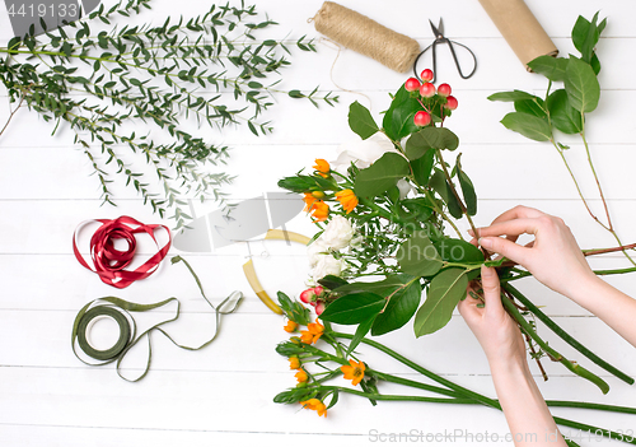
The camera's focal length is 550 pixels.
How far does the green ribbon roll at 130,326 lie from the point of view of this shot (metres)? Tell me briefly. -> The range from the camera to the green ribbon roll at 130,326 is 0.813 meters.
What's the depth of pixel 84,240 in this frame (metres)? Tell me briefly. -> The range from the camera to pixel 84,240 is 0.848 meters.
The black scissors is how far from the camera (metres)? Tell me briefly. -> From the viewpoint of this photo, the black scissors is 0.833 meters away.
